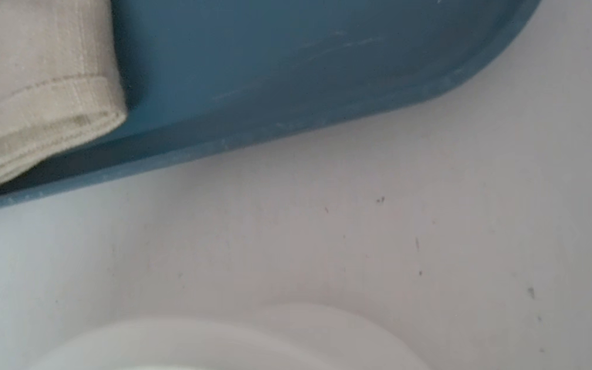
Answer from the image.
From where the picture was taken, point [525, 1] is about ten centimetres away.
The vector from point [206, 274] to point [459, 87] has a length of eight centimetres.
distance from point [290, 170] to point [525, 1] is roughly seven centimetres
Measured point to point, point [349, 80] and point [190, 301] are eight centimetres apart.
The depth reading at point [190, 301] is twelve centimetres.
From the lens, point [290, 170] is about eleven centimetres away.
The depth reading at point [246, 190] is twelve centimetres.
